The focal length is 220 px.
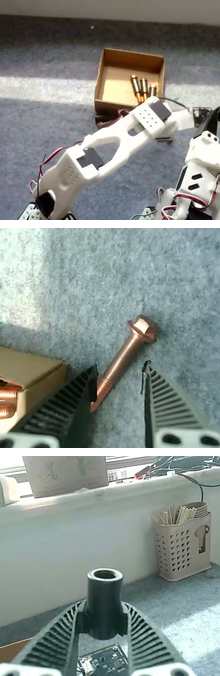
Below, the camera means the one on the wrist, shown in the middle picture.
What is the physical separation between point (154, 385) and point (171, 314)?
2.00 inches

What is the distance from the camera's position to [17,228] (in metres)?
0.151

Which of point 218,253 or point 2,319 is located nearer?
point 218,253

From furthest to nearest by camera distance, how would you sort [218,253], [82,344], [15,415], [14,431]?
[15,415]
[82,344]
[218,253]
[14,431]

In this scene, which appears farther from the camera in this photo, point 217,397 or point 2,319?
point 2,319

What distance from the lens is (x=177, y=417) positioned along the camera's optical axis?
0.087m

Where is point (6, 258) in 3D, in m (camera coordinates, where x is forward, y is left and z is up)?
(0.156, 0.072, 0.055)

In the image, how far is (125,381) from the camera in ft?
0.500

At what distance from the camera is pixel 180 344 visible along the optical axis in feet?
0.460

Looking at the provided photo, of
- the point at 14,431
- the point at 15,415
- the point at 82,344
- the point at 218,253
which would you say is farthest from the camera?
the point at 15,415

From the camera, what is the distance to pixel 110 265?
0.141m

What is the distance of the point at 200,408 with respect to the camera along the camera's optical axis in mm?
145

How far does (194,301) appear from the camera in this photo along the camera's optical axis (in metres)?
0.134

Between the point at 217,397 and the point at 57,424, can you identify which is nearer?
the point at 57,424

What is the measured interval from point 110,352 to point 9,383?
3.15 inches

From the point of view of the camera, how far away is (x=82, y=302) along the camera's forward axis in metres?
0.149

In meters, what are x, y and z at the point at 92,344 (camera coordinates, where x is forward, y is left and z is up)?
(0.153, 0.012, -0.004)

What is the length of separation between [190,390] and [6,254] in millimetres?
154

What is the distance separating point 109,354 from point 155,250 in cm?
7.2

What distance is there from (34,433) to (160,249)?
0.384 feet

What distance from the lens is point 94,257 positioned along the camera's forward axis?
0.143m

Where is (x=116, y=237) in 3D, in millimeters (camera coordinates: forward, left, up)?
(138, -4, 62)
